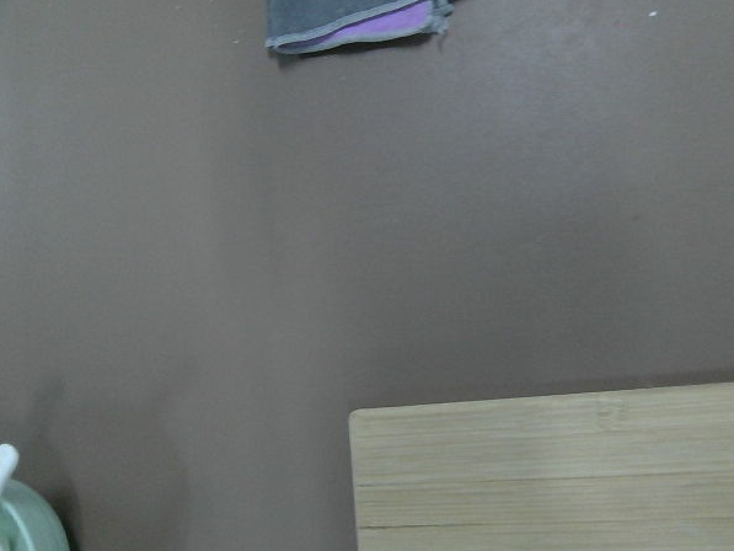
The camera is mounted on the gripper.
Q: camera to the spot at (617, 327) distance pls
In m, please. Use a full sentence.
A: In this image, the depth of the spot at (617, 327) is roughly 0.320 metres.
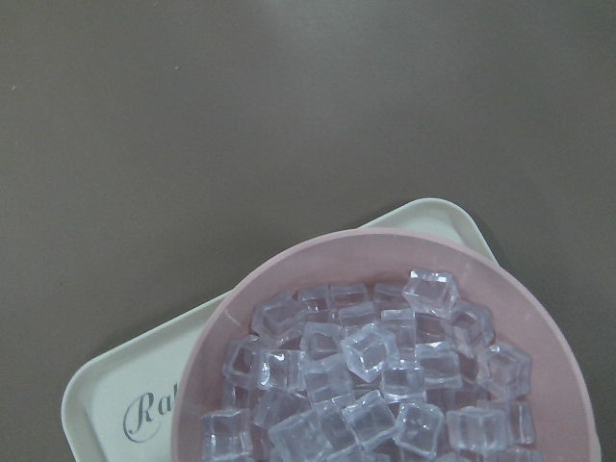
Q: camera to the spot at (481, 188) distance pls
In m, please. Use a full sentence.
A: In this image, the depth of the spot at (481, 188) is roughly 0.333 metres.
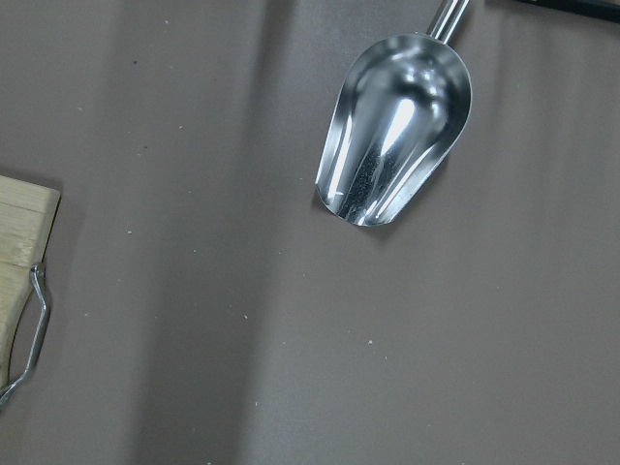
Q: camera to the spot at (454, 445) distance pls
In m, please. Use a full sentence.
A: In this image, the depth of the spot at (454, 445) is roughly 0.360 metres.
